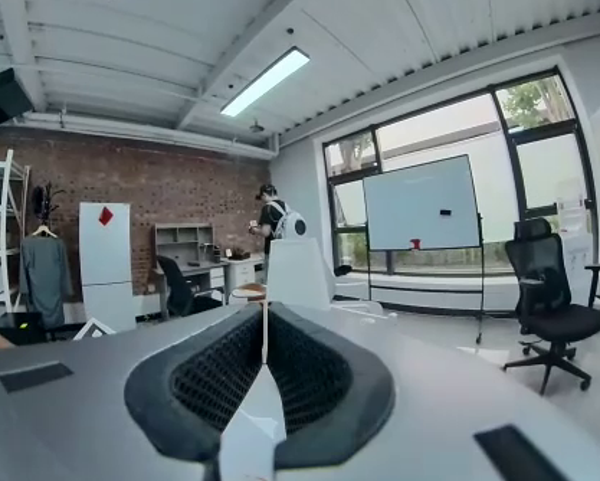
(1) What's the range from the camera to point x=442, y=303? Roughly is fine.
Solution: Approx. 247 centimetres
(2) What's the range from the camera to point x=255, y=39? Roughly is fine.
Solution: Approx. 124 centimetres
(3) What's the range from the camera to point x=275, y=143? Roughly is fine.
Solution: Approx. 369 centimetres
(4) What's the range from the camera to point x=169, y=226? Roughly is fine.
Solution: Approx. 266 centimetres
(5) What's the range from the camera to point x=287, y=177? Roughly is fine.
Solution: Approx. 390 centimetres
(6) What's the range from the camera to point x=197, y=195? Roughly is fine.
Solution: Approx. 306 centimetres
